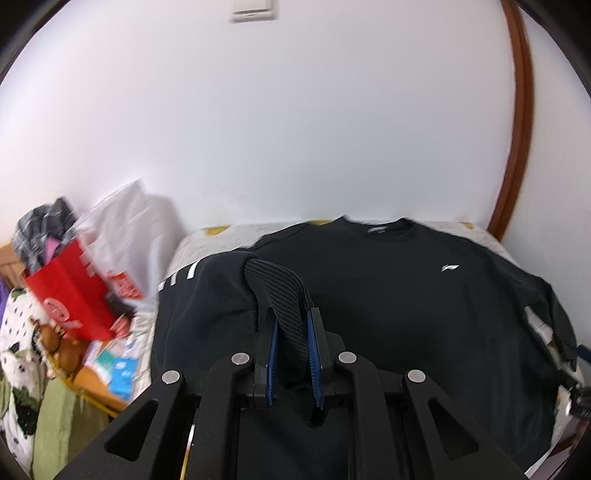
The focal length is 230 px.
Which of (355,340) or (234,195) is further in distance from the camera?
(234,195)

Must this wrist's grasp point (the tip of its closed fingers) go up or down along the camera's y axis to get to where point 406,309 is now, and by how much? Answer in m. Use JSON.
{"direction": "down", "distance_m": 0.047}

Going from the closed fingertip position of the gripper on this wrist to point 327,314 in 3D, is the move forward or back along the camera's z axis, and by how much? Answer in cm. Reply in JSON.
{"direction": "forward", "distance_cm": 17.6}

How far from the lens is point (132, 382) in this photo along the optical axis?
0.314 meters

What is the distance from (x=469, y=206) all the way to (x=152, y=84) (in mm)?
907

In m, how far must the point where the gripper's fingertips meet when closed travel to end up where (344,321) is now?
0.189

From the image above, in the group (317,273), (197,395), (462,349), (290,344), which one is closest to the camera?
(197,395)

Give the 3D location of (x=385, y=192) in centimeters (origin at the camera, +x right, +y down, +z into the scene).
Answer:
(22.6, -15.6, 51.3)

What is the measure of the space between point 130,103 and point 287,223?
1.621 feet

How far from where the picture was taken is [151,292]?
474 millimetres

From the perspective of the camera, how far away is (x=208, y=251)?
446mm

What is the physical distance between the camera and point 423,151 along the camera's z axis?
0.444m

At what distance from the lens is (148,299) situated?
0.478 m

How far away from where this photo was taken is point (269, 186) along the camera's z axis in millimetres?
490

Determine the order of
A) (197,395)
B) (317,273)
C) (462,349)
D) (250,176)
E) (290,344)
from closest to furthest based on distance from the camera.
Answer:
(197,395), (290,344), (462,349), (317,273), (250,176)

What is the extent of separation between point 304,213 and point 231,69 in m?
0.371

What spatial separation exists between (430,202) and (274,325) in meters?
0.600

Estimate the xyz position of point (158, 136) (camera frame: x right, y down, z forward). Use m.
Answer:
(-0.300, -0.266, 0.391)

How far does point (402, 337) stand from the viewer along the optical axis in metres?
0.268

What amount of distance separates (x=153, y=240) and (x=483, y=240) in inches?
33.63

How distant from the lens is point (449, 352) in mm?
236

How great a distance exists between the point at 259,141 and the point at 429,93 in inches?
15.88

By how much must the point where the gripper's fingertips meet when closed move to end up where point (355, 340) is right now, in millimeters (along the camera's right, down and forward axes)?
(80, 74, 140)

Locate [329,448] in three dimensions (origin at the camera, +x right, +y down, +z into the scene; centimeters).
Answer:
(3.6, 19.0, 16.2)

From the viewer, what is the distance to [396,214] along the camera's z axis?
0.551 m

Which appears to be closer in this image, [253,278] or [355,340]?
[253,278]

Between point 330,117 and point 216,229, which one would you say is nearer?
point 330,117
